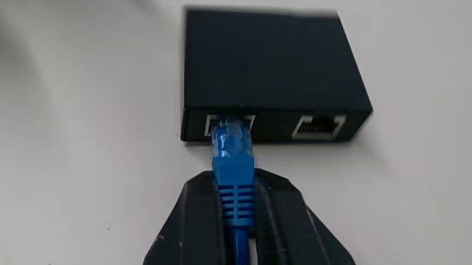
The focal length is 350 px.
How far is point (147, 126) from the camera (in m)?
0.115
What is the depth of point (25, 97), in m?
0.122
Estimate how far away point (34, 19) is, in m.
0.146
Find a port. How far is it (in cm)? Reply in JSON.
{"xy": [322, 127], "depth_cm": 10.5}
